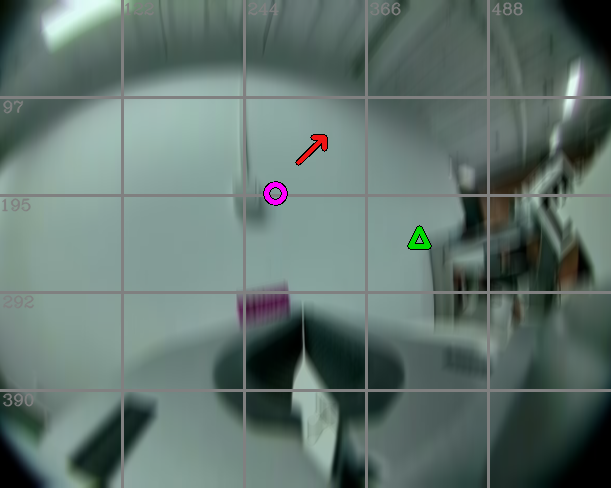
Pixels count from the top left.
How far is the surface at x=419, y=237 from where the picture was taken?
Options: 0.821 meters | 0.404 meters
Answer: 0.821 meters
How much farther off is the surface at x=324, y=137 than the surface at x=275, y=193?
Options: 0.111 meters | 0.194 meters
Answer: 0.111 meters
